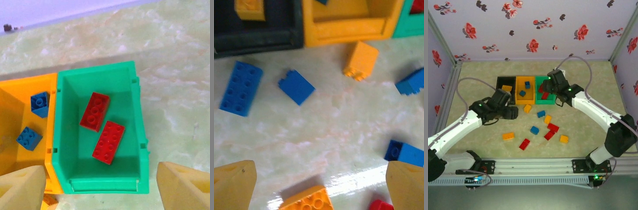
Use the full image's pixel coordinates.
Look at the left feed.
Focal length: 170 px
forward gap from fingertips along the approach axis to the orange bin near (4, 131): 17.9 cm
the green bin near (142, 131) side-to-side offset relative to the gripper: right: 5.4 cm
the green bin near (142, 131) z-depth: 21.0 cm
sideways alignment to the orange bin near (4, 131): left: 16.3 cm
